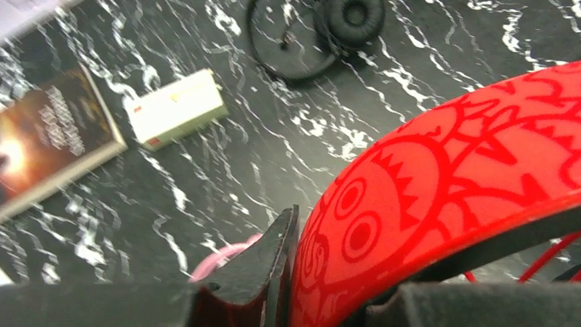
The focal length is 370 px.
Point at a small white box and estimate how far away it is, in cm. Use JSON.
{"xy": [168, 113], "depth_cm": 44.8}
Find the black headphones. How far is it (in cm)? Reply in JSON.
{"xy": [349, 9], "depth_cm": 43.8}
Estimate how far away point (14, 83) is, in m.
0.512
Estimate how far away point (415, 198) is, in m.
0.063
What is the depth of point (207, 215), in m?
0.448
